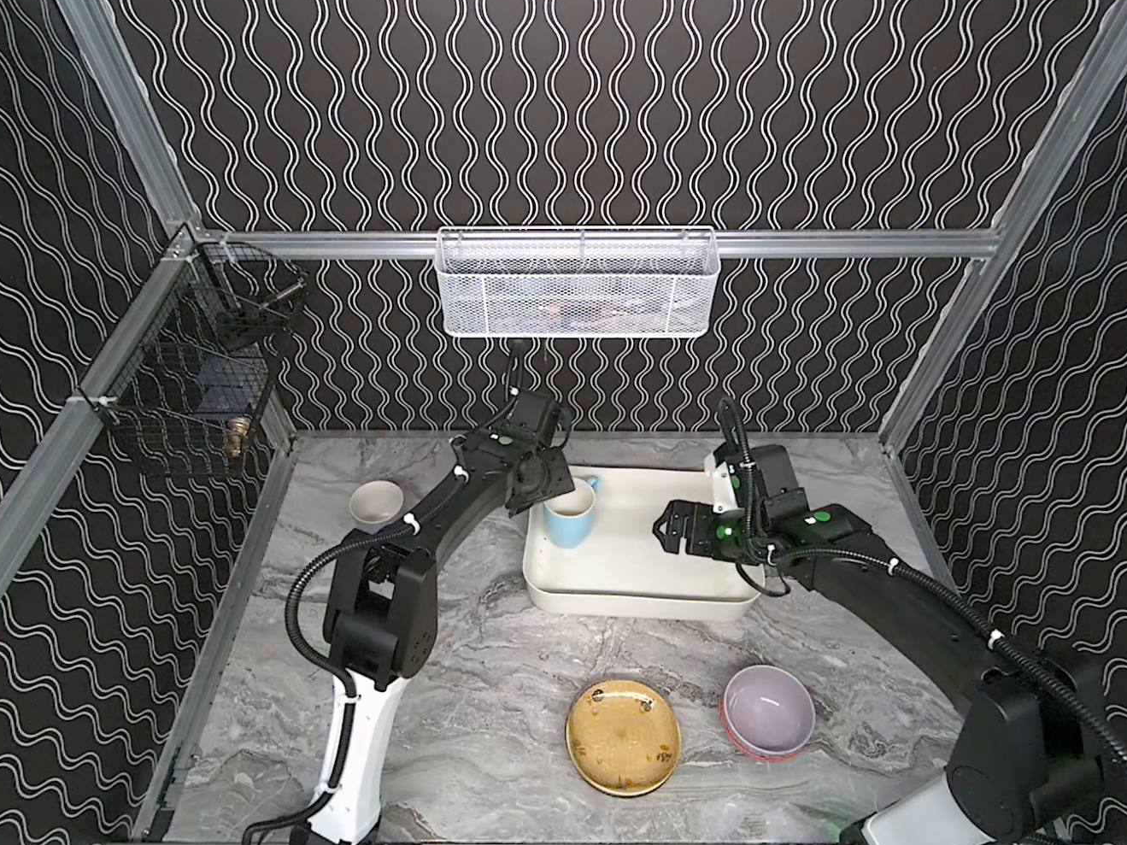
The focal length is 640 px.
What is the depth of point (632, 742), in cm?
84.4
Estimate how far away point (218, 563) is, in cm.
103.9
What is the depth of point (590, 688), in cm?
87.1
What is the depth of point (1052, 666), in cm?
45.5
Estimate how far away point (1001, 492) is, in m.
0.950
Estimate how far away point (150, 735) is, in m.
0.880
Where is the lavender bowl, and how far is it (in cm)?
(768, 710), 85.7 cm
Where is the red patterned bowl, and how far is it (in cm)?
(740, 744), 80.3 cm
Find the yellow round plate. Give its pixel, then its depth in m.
(624, 737), 0.847 m
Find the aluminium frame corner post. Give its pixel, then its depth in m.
(155, 155), 0.836 m
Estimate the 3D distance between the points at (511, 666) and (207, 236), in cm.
77.2
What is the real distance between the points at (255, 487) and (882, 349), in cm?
115.4
